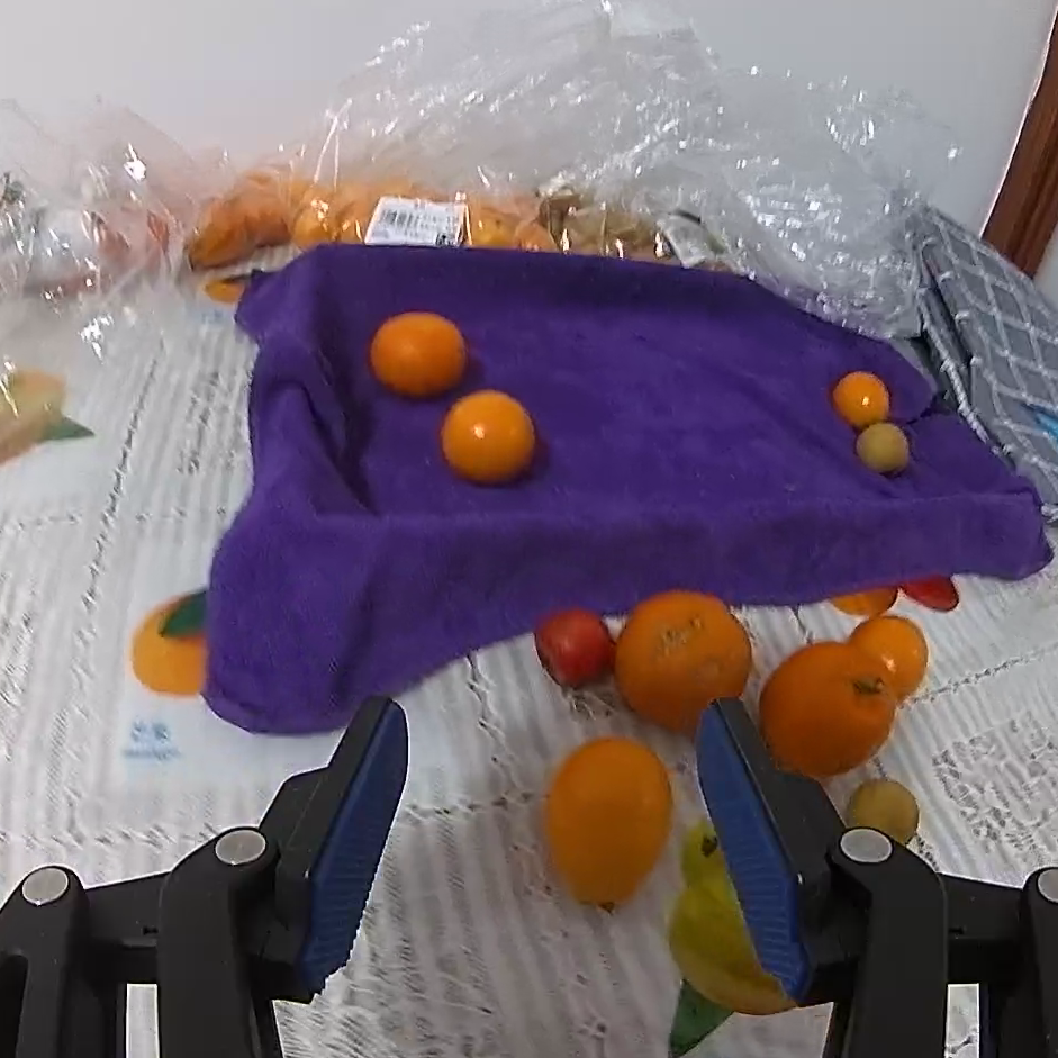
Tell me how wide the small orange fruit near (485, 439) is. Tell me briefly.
Probably around 3.4 centimetres.
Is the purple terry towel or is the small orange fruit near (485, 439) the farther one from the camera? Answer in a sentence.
That's the purple terry towel.
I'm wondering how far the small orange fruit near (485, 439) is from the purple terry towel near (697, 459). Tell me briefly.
Close to 10.4 centimetres.
